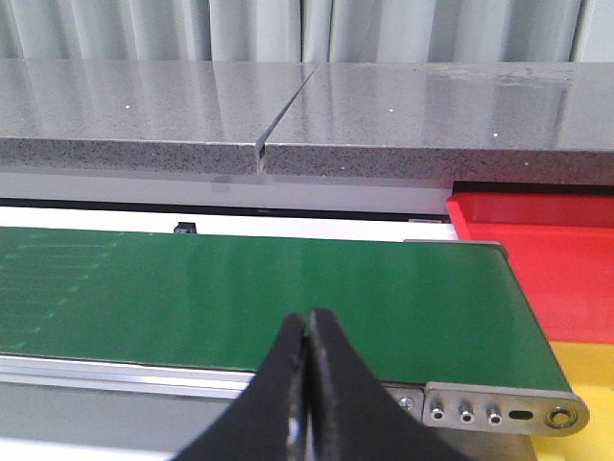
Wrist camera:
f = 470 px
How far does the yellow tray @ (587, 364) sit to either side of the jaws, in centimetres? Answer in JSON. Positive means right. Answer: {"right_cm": 19.1}
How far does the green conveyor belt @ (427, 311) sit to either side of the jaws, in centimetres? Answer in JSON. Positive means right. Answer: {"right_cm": 7.4}
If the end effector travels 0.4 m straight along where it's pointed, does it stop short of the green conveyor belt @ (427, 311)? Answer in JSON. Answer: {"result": false}
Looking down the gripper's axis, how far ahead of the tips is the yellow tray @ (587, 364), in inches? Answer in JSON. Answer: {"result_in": 6.9}
